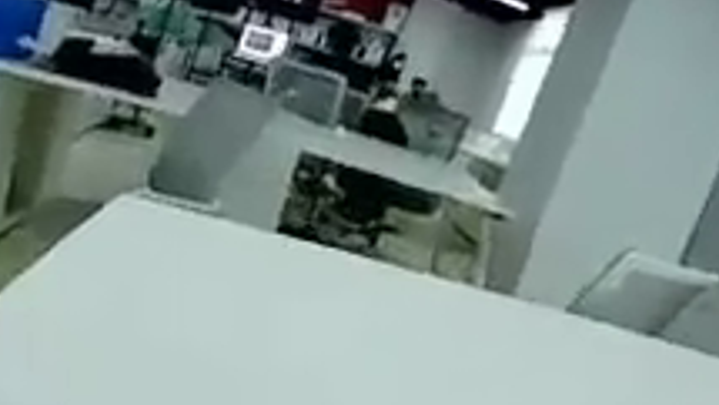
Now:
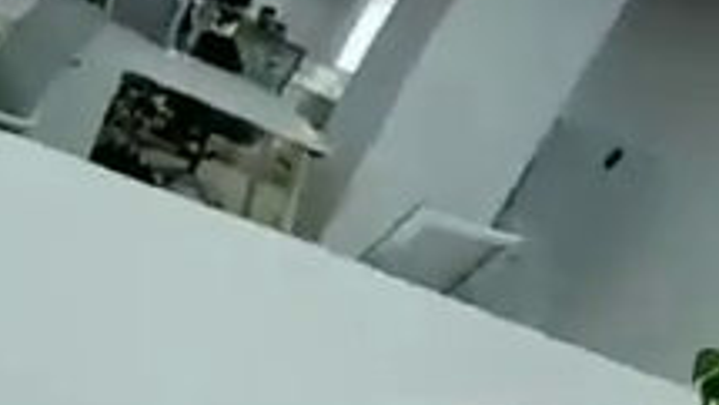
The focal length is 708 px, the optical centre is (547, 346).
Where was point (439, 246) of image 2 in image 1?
[646, 289]
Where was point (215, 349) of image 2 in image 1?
[465, 400]
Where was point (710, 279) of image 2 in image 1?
out of view
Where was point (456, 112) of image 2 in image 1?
[628, 161]
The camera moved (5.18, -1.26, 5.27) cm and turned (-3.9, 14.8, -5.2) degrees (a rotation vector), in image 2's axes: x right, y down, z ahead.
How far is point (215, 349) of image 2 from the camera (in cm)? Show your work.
In image 1: (465, 400)
Lens distortion: too large to triangulate
Depth by eye ≈ 64.7 cm
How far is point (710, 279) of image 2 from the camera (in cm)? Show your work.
In image 1: out of view, so can't triangulate
Depth by eye ≈ 311.5 cm
